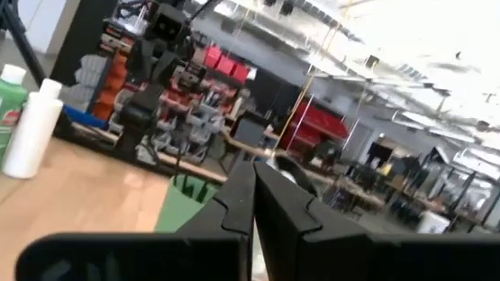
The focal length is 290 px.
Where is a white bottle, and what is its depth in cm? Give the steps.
Location: (32, 135)
Opposite edges: (15, 177), (53, 81)
Apparent size = sqrt((53 - 15)**2 + (177 - 81)**2) = 103 px
Actual size ~ 16.4 cm
Distance from the camera = focal length * actual size / apparent size = 290 * 16.4 / 103 = 46.2 cm
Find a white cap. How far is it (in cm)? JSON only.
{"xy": [14, 72], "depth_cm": 43.1}
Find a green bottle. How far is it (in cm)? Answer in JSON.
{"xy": [4, 98], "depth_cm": 42.3}
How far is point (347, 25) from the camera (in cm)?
415.3
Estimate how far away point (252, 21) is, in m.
4.53
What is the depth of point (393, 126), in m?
4.77
